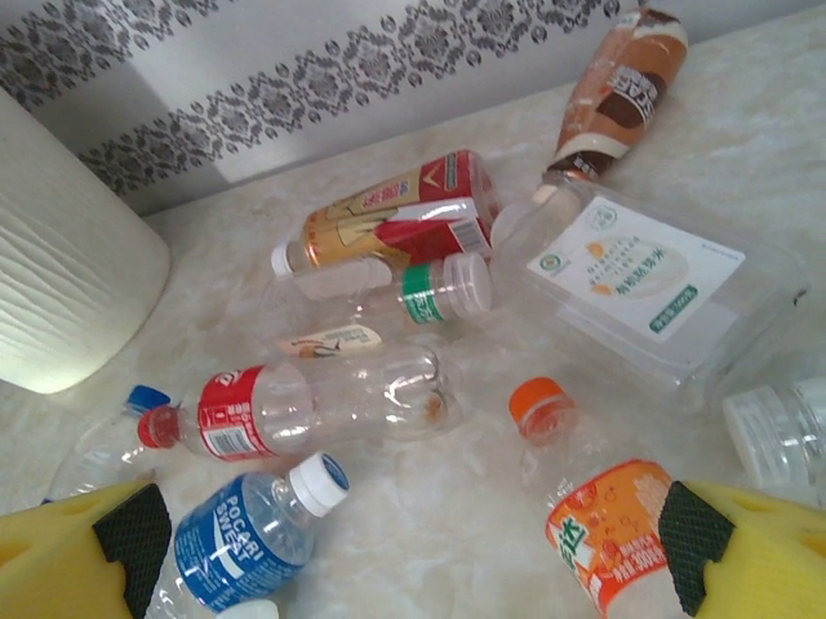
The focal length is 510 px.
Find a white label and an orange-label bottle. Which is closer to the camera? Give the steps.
White label: pixel (635, 267), depth ≈ 25.3 cm
Orange-label bottle: pixel (603, 534), depth ≈ 19.1 cm
Depths: 19.1 < 25.3
Answer: orange-label bottle
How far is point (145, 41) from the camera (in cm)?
49.3
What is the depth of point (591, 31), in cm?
42.5
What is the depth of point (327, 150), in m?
0.570
